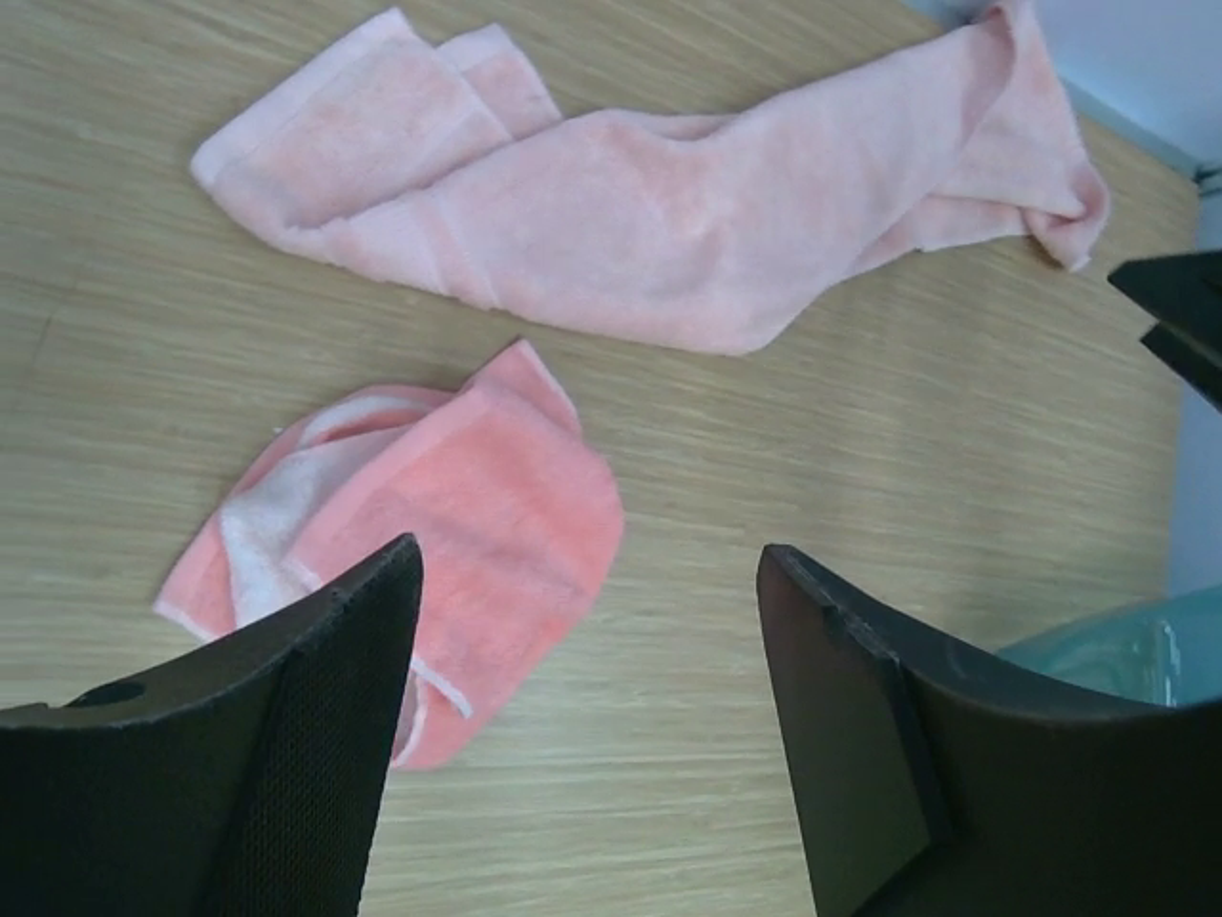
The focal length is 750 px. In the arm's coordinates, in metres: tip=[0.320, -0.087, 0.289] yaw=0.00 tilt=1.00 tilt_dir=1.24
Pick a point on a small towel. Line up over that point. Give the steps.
Small towel: pixel (485, 469)
Where the gripper would land: (378, 521)
Offset right in the image ≈ 0.050 m
Offset up in the image ≈ 0.025 m
Image right, in the arm's axes = (cos(yaw), sin(yaw)) = (cos(0.00), sin(0.00)) = (1.000, 0.000)
Image up, in the arm's axes = (-sin(yaw), cos(yaw)) = (0.000, 1.000)
Move = offset right * image right + offset up * image up = 0.050 * (1.000, 0.000) + 0.025 * (0.000, 1.000) = (0.050, 0.025) m
New position = tip + move = (0.320, -0.087) + (0.050, 0.025) = (0.370, -0.062) m
Length of the move = sqrt(0.050^2 + 0.025^2) = 0.056 m
Lined up before the move (within 0.02 m)? 0.056 >= 0.02, so no
